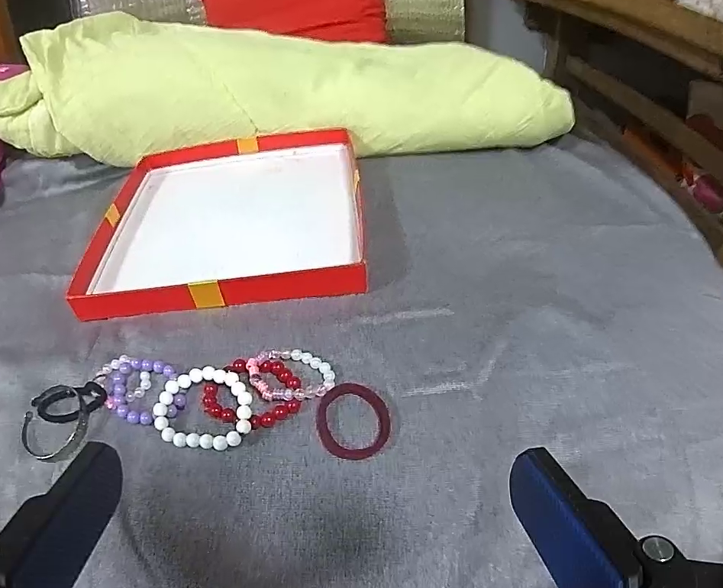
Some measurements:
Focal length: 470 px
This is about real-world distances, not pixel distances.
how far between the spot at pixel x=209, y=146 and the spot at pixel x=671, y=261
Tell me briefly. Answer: Roughly 56 centimetres.
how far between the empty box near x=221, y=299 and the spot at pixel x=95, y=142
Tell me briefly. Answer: Roughly 36 centimetres.
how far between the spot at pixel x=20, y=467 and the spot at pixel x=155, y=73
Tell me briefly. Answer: Roughly 49 centimetres.
